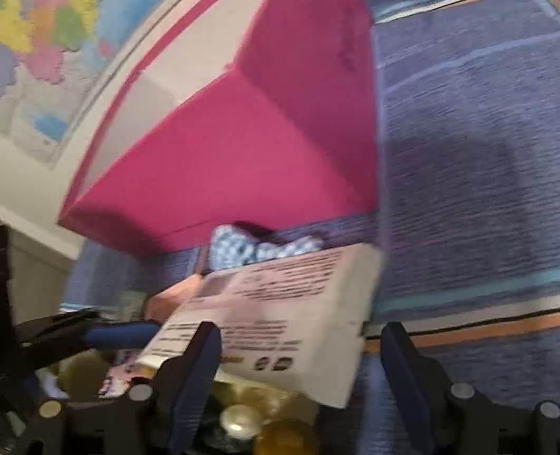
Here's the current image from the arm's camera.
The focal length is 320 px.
### Which is the far one, the spot at pixel column 168, row 84 or the white pack @ column 281, row 316?
The spot at pixel column 168, row 84

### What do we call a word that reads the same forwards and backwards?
It is called a palindrome.

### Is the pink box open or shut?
The pink box is open.

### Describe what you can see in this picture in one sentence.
Dark gripper fingers are near a pale printed pack and a jumble of small items, beside a pink box on a blue striped cloth, with a colourful map in the background.

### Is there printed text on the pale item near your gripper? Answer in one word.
Yes

